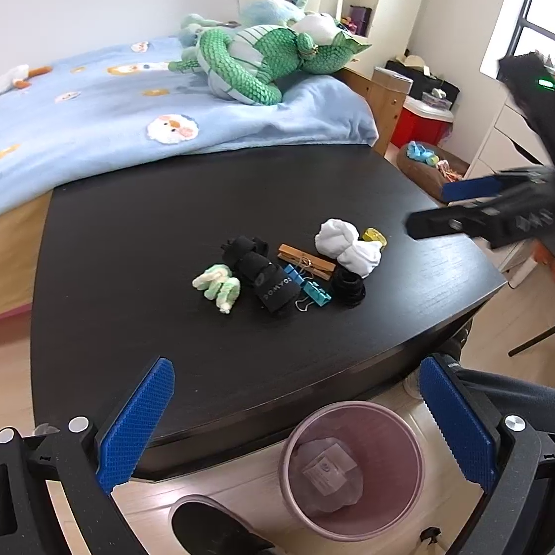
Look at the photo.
Determine the vector, in centimetres, from the camera's origin to the green plush dragon, with components along x right, y down, z forward.
Answer:
[-6.4, -42.0, 47.8]
Measured from the camera, what are the coordinates of the white crumpled tissue along x right, y down, z forward? Please use centimetres.
Answer:
[5.3, -2.9, 31.3]
where is the wooden clothespin relative to the camera? answer as x, y, z in centimetres, using x right, y down, z forward.
Answer:
[0.9, -1.5, 31.5]
Tell me the x, y and z of the green-white crumpled scrap as seen from the camera, in centimetres, with x right, y down, z forward.
Answer:
[-6.7, 1.0, 26.0]
